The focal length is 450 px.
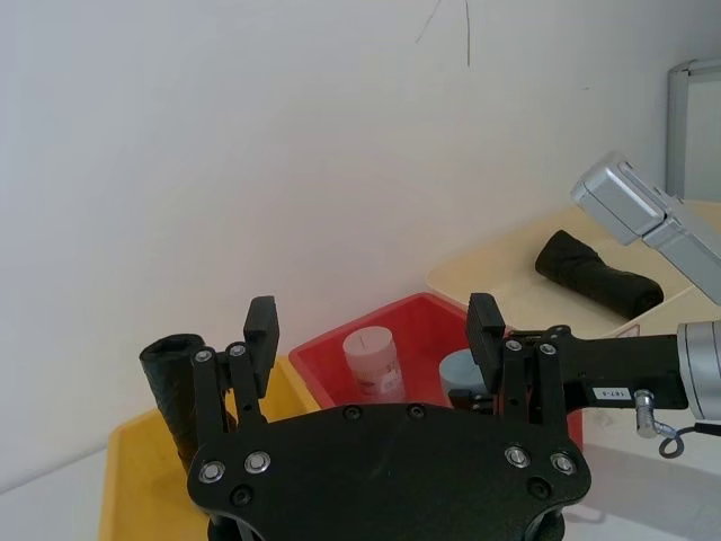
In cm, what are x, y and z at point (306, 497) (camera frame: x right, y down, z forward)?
(-1.2, 5.1, 9.9)

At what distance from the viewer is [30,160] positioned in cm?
39.8

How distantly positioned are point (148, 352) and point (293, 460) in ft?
0.899

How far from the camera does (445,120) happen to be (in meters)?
0.598

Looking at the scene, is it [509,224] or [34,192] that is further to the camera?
[509,224]

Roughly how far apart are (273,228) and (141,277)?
15.2 cm

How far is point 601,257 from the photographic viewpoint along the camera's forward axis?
0.659 meters

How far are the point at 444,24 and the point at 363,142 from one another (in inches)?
6.96

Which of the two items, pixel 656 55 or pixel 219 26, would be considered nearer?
pixel 219 26

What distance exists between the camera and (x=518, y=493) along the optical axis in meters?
0.098

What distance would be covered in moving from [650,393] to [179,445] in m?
0.333

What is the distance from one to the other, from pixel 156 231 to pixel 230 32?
0.217 metres

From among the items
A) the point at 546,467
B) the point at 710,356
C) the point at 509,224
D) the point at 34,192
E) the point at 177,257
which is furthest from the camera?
the point at 509,224

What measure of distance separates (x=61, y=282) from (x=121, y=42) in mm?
235

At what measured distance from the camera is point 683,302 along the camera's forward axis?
0.414m

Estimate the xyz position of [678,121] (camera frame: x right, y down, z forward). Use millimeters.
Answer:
(565, -265, 774)

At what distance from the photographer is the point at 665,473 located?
0.357m

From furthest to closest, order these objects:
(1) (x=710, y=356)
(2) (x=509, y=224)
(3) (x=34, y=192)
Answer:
(2) (x=509, y=224) > (3) (x=34, y=192) > (1) (x=710, y=356)

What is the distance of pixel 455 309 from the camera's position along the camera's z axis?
48.3 centimetres

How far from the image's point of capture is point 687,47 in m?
0.779

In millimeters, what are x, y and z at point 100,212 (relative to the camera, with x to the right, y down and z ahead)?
(-256, -58, 435)

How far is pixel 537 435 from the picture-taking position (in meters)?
0.110
